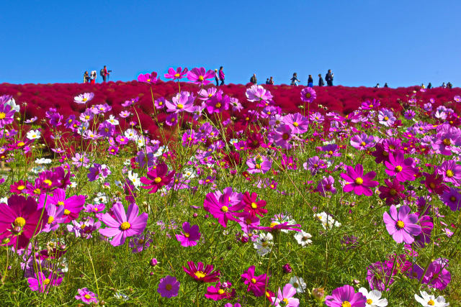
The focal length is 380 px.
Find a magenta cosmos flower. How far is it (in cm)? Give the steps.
Location: (123, 223)
Opposite edges: (101, 234), (145, 213)
Size in the image = sqrt((145 - 101)^2 + (234 - 213)^2) = 49 px
Real size ≈ 7.5 cm
Depth = focal length * real size / size in the image = 380 * 7.5 / 49 = 58.2 cm
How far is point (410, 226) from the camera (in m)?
0.642
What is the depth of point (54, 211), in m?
0.547
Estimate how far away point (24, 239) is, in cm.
48.2
